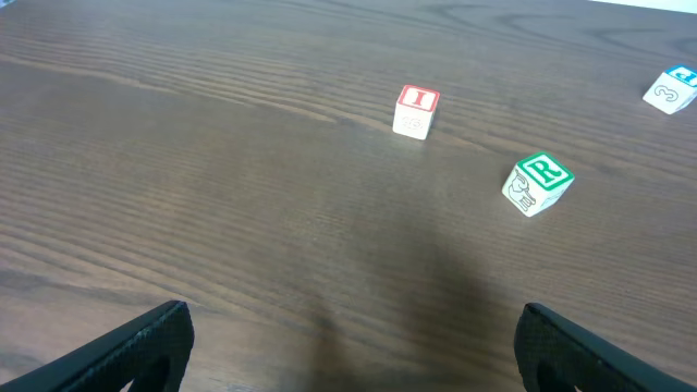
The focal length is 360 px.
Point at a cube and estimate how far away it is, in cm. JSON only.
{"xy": [540, 179], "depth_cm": 24.1}
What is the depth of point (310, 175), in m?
0.278
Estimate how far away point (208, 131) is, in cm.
30.6
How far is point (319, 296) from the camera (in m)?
0.218
